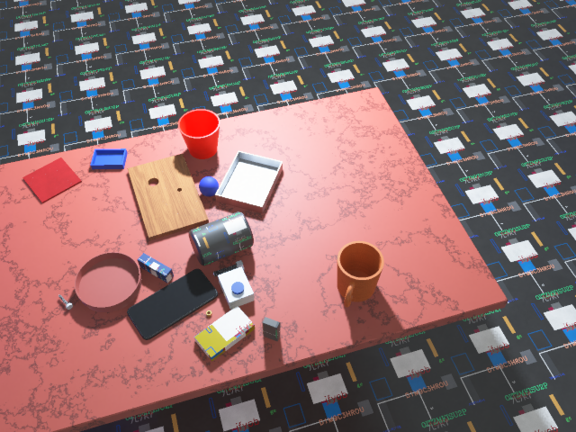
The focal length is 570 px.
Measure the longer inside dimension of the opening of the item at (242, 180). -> 130 mm
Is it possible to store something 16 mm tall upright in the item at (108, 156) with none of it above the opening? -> no
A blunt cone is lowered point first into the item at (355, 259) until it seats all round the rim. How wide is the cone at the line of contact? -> 75 mm
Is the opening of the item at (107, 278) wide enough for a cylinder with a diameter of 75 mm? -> yes
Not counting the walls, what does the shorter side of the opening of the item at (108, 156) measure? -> 43 mm
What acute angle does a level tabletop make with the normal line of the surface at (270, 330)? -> 1 degree
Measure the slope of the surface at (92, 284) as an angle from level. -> 0 degrees
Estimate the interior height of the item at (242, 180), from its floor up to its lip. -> 21 mm
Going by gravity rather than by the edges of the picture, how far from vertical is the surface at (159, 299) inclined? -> 90 degrees
